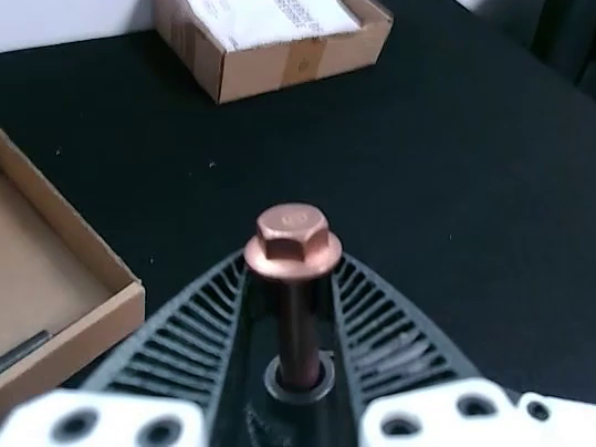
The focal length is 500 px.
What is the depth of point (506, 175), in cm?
43.8
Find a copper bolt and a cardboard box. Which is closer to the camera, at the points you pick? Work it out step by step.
Copper bolt: at (292, 250), depth ≈ 9.8 cm
Cardboard box: at (268, 68), depth ≈ 39.5 cm
Compare the depths: 9.8 < 39.5
Closer to the camera: copper bolt
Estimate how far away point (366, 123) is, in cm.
43.6
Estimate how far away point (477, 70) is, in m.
0.553
